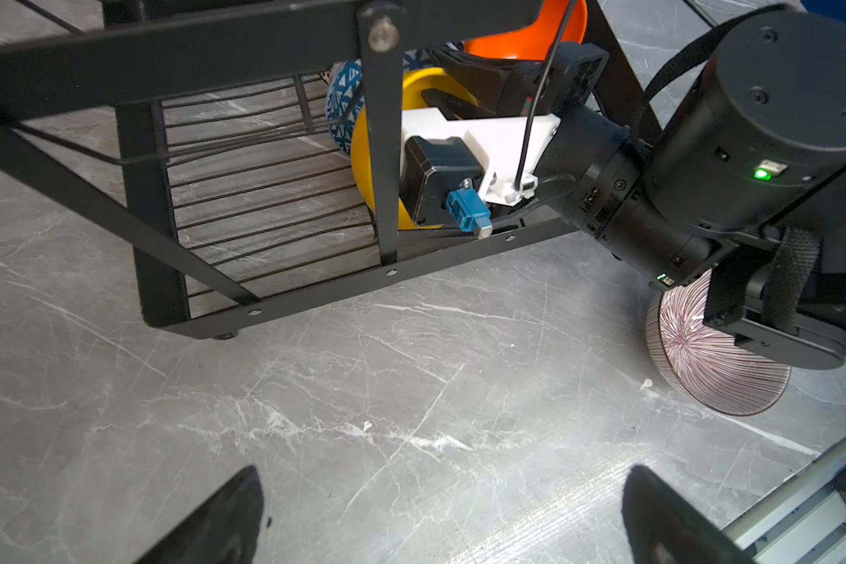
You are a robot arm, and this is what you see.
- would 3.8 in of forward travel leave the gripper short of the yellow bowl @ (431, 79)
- Yes
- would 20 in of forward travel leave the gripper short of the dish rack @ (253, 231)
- No
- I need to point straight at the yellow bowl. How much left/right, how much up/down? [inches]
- Left: 0.5 in / up: 3.3 in
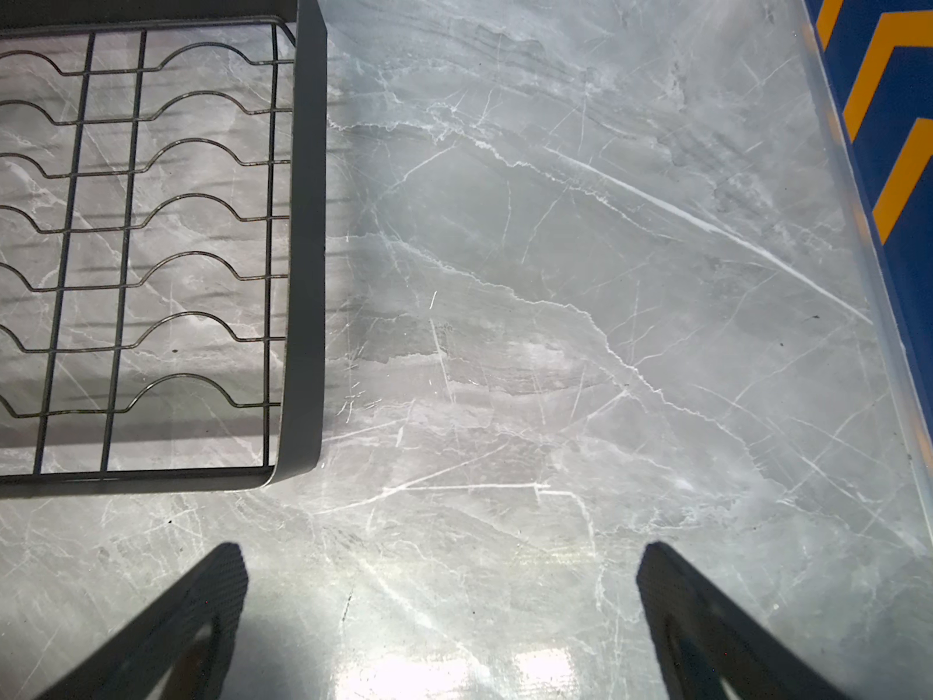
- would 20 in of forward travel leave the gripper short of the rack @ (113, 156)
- No
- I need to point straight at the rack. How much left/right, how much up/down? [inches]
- Left: 9.1 in / up: 2.9 in
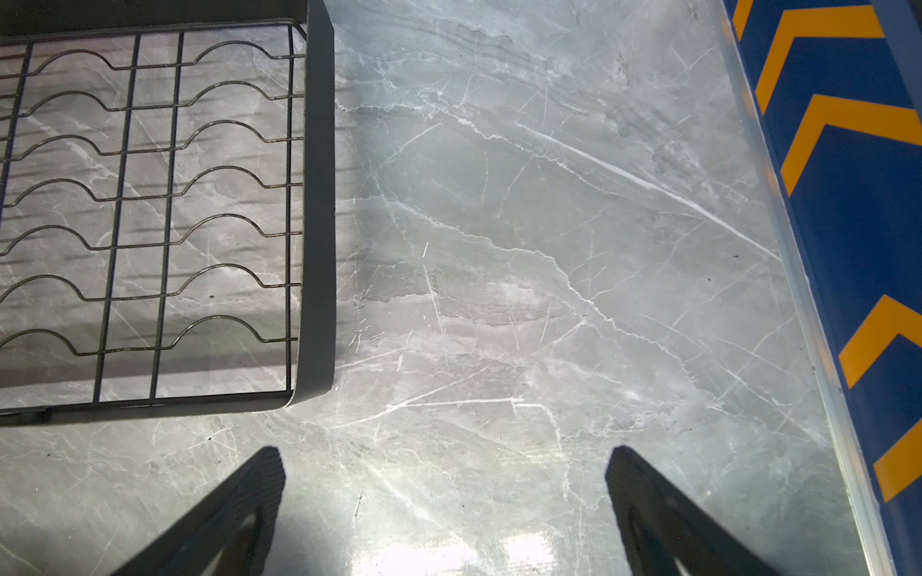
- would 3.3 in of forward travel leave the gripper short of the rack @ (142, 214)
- Yes
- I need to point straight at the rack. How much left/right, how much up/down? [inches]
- Left: 9.8 in / up: 0.7 in
